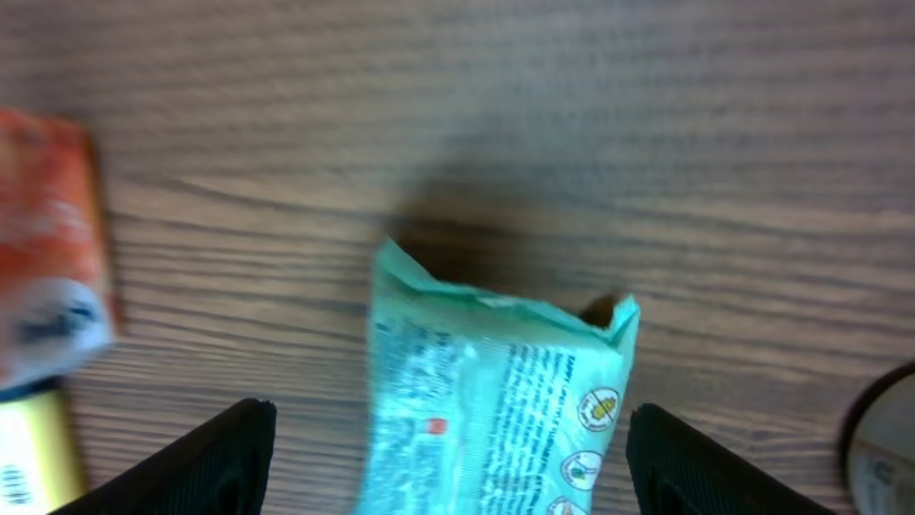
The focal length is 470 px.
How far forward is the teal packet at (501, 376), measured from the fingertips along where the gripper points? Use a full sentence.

Projected onto the approach axis, the distance from the fingertips to the teal packet at (501, 376) comes to 2.0 cm.

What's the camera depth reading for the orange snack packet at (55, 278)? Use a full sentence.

The image puts the orange snack packet at (55, 278) at a depth of 13.9 cm.

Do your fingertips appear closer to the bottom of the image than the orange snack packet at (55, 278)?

Yes.

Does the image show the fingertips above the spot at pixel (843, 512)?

Yes.

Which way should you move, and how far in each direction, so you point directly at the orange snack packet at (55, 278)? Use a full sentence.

Aligning the claw with the orange snack packet at (55, 278) in the gripper frame takes 12.1 cm left and 0.7 cm up.

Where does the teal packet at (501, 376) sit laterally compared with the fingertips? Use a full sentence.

Centering the tool tip on the teal packet at (501, 376) calls for a sideways translation of 1.2 cm right.

